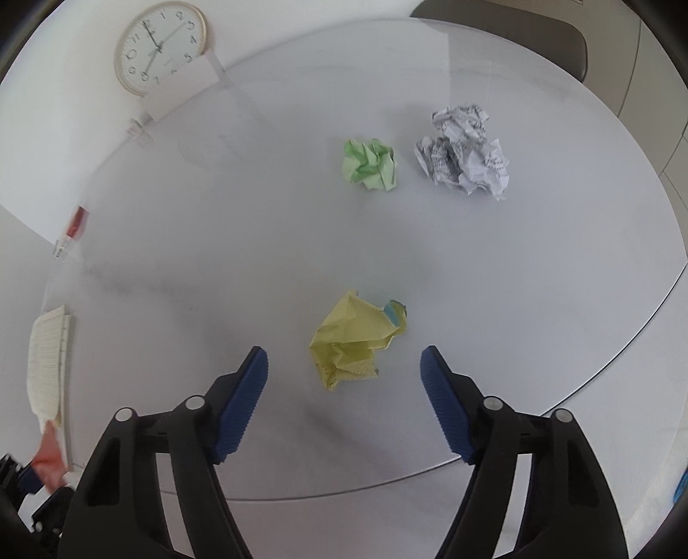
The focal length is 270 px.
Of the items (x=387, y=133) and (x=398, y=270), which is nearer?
(x=398, y=270)

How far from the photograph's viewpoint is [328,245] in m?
0.173

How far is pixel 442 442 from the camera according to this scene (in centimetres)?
11.4

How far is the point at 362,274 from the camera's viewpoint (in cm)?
16.0

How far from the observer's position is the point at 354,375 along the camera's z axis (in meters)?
0.124

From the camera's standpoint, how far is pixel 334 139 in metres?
0.215

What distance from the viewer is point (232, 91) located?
344mm

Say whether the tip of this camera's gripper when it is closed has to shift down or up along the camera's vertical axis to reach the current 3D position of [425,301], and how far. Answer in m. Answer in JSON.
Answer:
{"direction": "up", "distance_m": 0.026}

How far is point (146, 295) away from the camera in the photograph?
0.668 ft

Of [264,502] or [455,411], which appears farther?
[264,502]

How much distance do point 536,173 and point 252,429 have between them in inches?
10.85

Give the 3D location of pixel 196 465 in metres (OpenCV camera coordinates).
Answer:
(-0.036, 0.045, 0.046)

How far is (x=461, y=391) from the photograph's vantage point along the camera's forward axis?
78 mm

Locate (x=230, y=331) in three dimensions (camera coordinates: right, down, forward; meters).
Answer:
(-0.077, 0.032, 0.167)

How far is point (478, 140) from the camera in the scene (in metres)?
0.124

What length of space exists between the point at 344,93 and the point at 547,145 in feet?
0.731

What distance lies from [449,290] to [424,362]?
5.4cm

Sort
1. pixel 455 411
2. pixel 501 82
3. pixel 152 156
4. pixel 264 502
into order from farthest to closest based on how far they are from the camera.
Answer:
pixel 152 156 → pixel 501 82 → pixel 264 502 → pixel 455 411

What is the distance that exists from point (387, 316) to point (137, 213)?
13.60 inches

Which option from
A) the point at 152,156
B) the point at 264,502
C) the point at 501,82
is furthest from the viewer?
the point at 152,156

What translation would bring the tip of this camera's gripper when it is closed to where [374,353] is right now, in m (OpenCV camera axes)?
(0.016, 0.001, 0.011)

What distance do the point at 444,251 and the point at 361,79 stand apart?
25.7cm

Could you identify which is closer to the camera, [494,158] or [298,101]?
[494,158]

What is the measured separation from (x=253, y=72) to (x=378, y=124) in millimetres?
360

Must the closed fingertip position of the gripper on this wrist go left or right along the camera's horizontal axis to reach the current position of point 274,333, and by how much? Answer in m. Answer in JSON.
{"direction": "left", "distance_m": 0.044}

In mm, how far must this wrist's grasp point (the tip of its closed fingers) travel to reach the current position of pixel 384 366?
23

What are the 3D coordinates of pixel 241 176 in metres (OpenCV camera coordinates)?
(-0.098, -0.103, 0.227)
